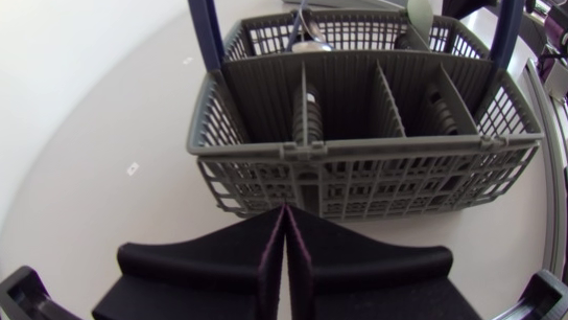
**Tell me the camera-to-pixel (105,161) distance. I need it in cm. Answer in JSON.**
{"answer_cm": 28.5}

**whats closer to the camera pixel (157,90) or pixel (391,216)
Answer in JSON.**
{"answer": "pixel (391,216)"}

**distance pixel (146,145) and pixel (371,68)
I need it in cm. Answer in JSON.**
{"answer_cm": 28.9}

